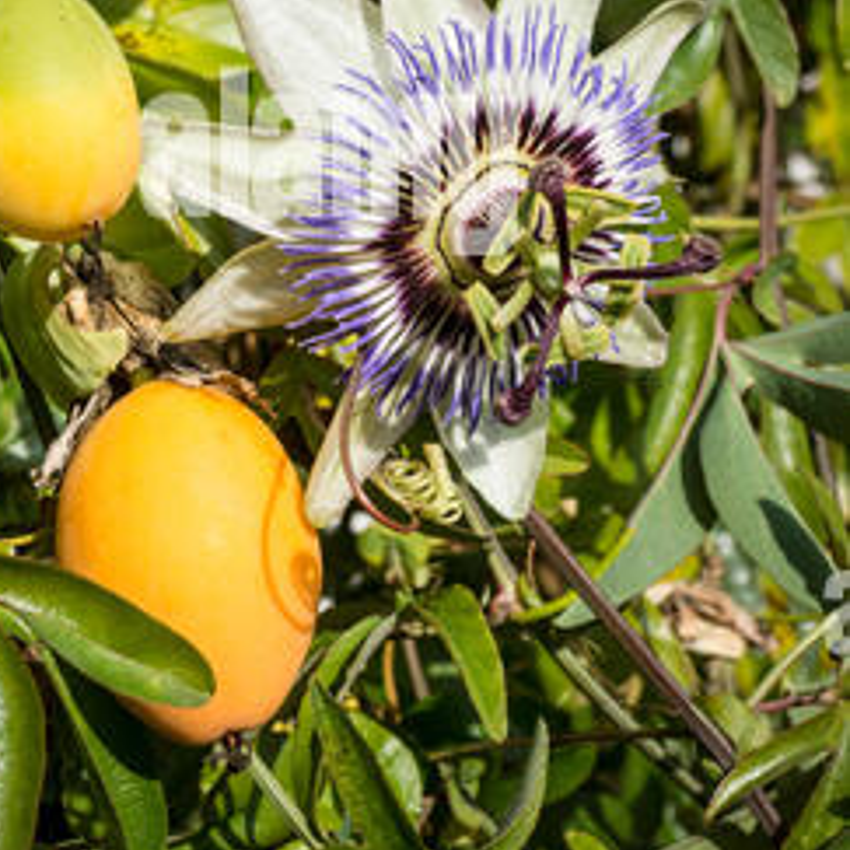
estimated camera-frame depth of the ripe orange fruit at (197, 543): 41.3 cm
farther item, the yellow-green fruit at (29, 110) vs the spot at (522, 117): the spot at (522, 117)
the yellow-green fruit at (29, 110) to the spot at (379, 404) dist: 7.9 cm
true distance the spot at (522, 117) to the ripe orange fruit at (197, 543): 9.1 cm
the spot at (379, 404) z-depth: 44.7 cm
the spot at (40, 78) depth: 40.2 cm
